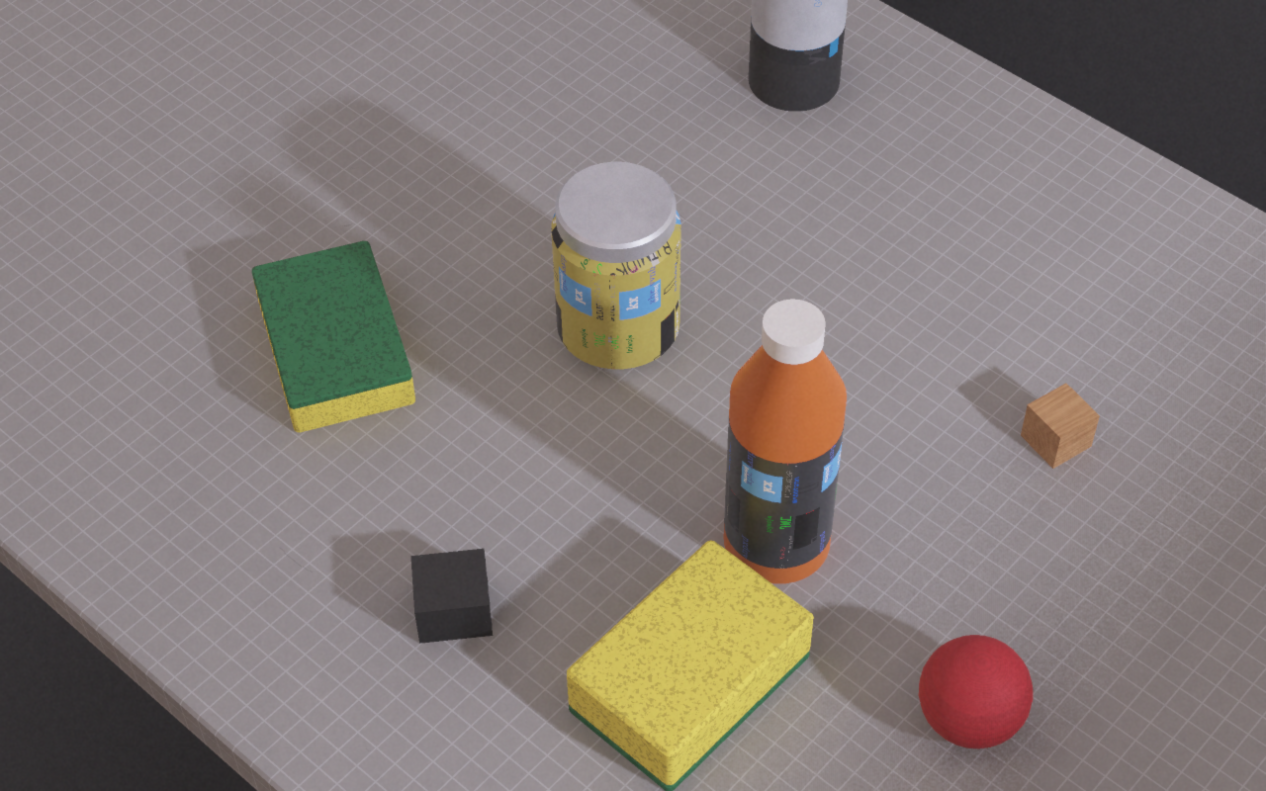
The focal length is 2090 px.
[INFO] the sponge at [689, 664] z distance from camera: 1.048 m.
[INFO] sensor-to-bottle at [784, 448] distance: 1.030 m.
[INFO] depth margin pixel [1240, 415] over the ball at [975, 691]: 0.171 m.
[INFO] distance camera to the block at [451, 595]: 1.086 m.
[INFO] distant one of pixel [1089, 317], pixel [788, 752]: Pixel [1089, 317].
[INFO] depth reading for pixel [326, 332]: 1.200 m.
